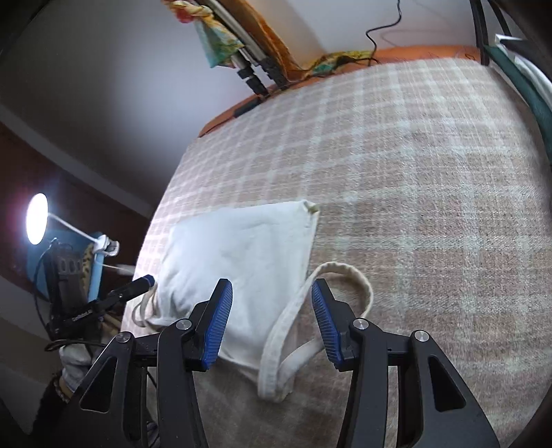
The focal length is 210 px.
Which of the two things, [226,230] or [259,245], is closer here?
[259,245]

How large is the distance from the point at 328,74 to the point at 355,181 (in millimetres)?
226

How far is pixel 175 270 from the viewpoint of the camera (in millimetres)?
218

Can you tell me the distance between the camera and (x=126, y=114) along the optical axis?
54.0cm

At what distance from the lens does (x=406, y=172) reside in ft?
0.421

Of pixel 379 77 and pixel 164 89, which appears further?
pixel 164 89

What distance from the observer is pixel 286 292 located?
0.433 ft

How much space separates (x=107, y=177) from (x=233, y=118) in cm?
129.9

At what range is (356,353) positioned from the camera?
6.0 centimetres

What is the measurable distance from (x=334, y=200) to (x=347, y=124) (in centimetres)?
9.2

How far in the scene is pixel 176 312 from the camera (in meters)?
0.195

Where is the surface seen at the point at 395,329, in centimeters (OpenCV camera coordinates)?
(7.0, 5.7, 9.3)

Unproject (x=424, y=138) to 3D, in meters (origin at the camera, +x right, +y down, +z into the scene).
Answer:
(0.124, -0.072, 0.127)

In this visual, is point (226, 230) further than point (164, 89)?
No

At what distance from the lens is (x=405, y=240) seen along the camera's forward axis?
112 millimetres

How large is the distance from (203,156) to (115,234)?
1271 millimetres

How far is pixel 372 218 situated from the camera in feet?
0.432
